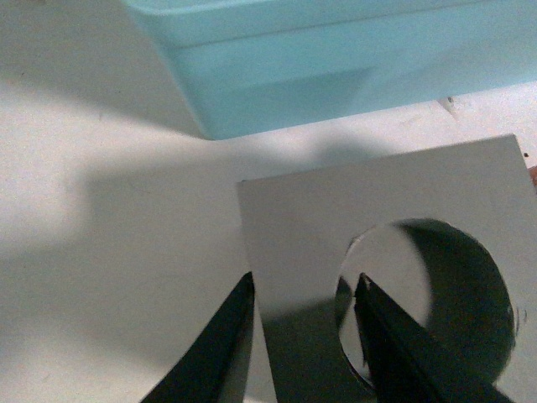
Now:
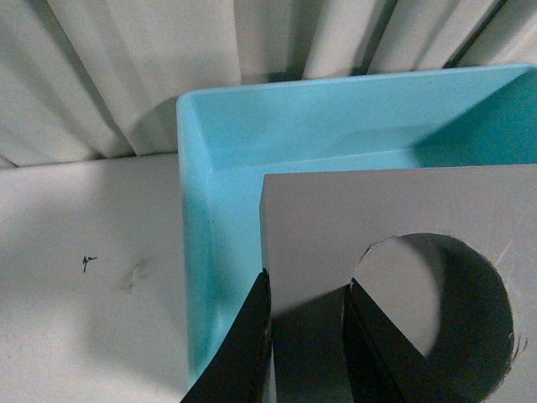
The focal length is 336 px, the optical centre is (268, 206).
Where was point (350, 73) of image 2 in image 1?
out of view
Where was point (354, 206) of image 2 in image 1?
moved
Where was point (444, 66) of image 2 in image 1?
out of view
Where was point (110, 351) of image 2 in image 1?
[27, 75]
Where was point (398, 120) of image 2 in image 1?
out of view
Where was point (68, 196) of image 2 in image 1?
out of view
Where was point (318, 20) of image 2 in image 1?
out of view
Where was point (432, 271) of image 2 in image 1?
moved
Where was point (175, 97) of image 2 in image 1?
out of view
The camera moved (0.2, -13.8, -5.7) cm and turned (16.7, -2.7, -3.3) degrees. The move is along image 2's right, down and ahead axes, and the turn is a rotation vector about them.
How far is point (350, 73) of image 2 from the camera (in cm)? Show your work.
Match in image 1: out of view, so can't triangulate
Estimated depth ≈ 28.6 cm
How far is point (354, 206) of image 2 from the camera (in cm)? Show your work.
Match in image 1: it moved, so can't triangulate
Estimated depth ≈ 9.4 cm
